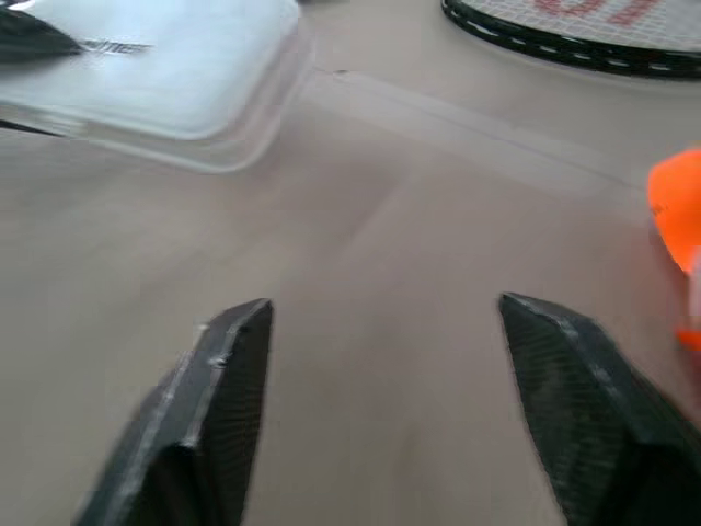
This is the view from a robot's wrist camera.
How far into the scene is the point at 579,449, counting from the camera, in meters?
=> 0.068 m
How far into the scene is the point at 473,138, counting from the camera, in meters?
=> 0.264 m
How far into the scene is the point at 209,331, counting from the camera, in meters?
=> 0.078 m
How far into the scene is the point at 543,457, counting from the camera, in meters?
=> 0.081 m
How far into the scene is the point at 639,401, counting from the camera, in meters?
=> 0.061 m
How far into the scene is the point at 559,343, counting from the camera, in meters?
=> 0.075 m
